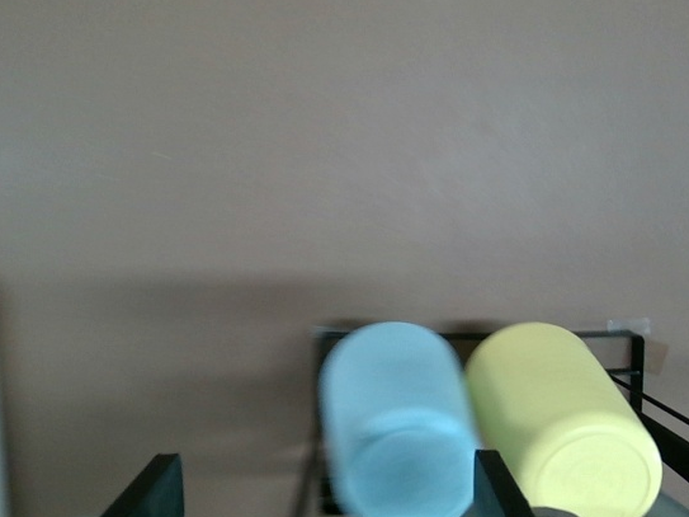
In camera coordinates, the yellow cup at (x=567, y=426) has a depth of 17.9 cm.
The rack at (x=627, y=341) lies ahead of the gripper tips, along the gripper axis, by 19.0 cm.
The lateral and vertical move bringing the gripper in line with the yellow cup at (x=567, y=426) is 8.6 cm right and 0.5 cm up.
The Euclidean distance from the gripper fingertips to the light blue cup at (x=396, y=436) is 3.6 cm.
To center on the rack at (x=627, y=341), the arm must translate right.
